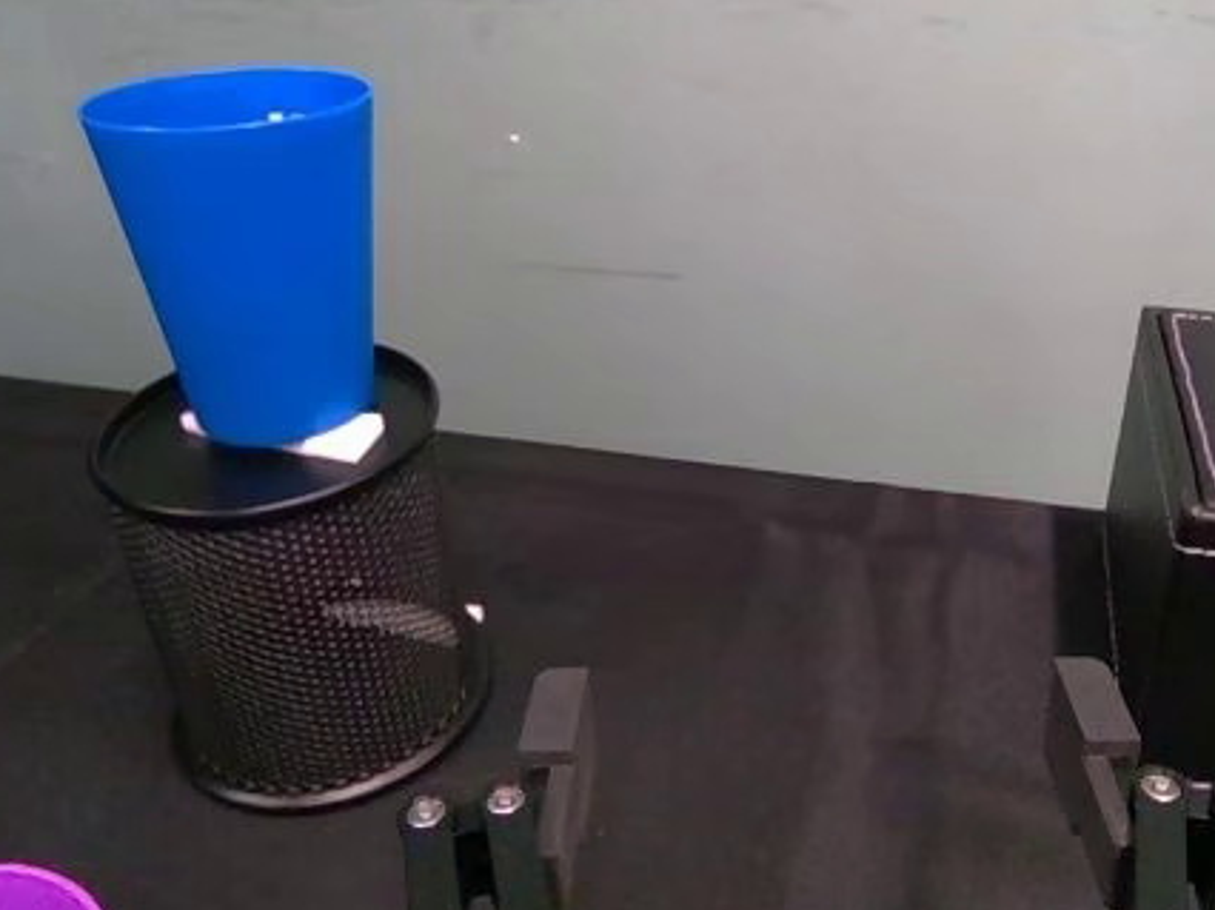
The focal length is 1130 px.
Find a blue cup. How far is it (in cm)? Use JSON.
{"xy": [235, 169], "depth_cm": 23.5}
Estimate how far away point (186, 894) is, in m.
0.270
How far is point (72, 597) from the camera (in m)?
0.372
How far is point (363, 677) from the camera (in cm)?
28.1
